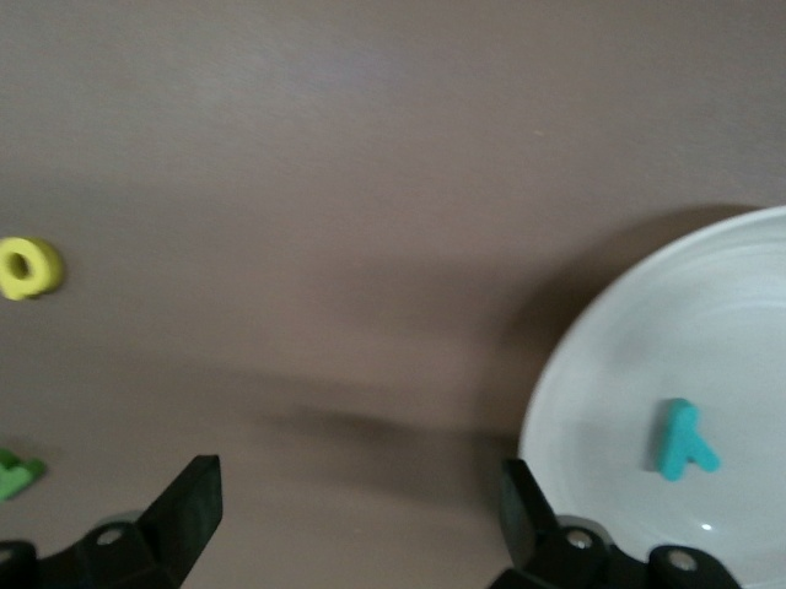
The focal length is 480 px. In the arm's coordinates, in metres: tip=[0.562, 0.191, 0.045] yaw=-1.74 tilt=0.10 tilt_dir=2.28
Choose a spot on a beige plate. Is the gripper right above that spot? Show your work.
Beige plate: at (687, 331)
Where the gripper would land: (378, 408)
Error right in the image ≈ 0.129 m
Error up in the image ≈ 0.037 m
Image right, in the arm's axes = (cos(yaw), sin(yaw)) = (cos(-1.74), sin(-1.74)) = (-0.168, -0.986)
Image up, in the arm's axes = (-sin(yaw), cos(yaw)) = (0.986, -0.168)
Move = error right × image right + error up × image up = 0.129 × (-0.168, -0.986) + 0.037 × (0.986, -0.168) = (0.015, -0.133) m
New position = tip + move = (0.562, 0.191) + (0.015, -0.133) = (0.577, 0.058) m
Length of the move = √(0.015² + (-0.133)²) = 0.134 m
Lined up (within 0.02 m)? 0.134 ≥ 0.02, so no
